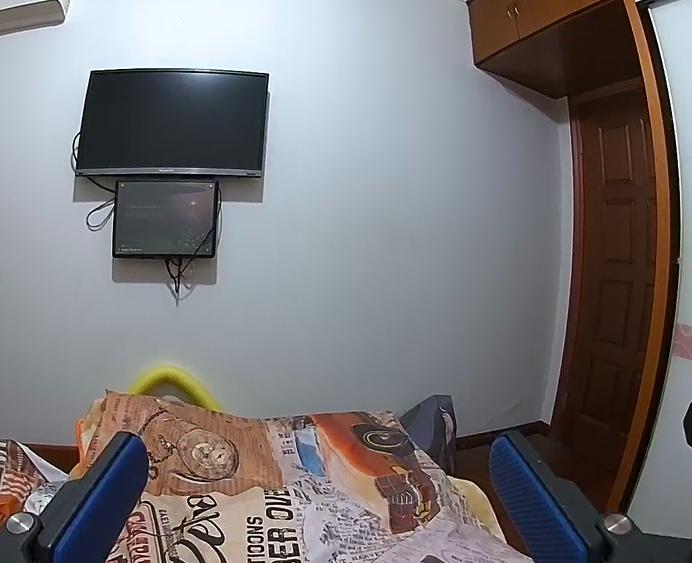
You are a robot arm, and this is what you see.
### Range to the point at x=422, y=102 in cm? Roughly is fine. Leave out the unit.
183

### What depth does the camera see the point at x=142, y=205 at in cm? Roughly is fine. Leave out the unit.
137

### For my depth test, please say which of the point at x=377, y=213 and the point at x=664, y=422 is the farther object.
point at x=377, y=213

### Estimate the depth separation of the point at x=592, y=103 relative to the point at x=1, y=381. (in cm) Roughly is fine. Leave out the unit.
67

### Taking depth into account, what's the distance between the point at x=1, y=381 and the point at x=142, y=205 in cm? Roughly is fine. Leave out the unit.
97

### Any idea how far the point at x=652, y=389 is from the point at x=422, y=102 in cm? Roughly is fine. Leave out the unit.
155

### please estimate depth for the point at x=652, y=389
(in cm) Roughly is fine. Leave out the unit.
100

